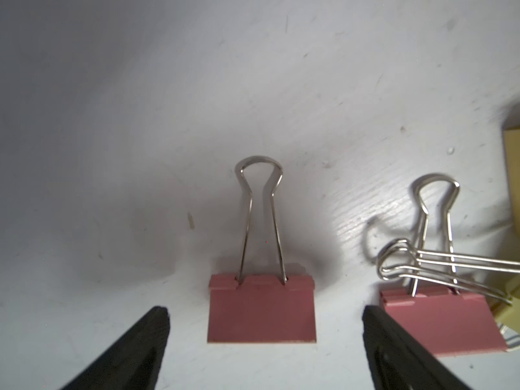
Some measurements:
[INFO] planar fingertip move to the pink clip at <448, 320>: 3.5 in to the right; 0.5 in down.
